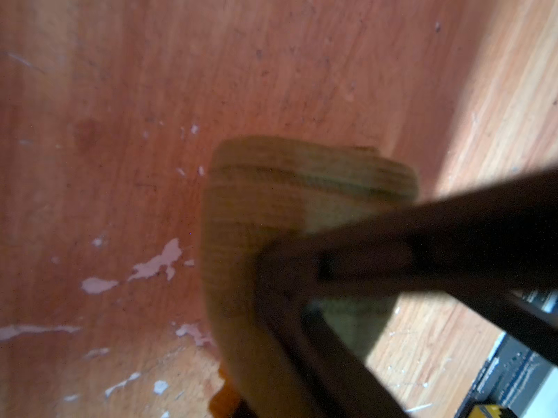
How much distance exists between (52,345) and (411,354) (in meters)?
0.175

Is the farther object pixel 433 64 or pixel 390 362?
pixel 390 362

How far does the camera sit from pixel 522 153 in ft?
0.365

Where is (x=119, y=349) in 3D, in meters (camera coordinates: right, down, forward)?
(-0.059, 0.049, 0.098)

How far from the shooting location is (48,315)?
0.289 feet

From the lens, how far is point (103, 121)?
7.3cm

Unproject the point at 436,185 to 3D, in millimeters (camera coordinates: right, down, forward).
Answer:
(77, -11, 106)

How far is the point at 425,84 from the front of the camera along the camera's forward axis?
0.088m

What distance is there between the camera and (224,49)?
0.072 metres

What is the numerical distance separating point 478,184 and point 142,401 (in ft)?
0.599

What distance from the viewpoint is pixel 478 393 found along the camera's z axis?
0.628ft

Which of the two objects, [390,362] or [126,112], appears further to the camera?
[390,362]

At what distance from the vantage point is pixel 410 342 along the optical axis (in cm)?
13.9

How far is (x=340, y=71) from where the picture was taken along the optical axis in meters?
0.080

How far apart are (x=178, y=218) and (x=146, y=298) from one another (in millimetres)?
32

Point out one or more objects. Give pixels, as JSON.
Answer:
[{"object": "olive-green sock", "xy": [292, 195]}]

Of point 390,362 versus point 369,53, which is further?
point 390,362

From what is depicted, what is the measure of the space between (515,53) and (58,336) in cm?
21.0
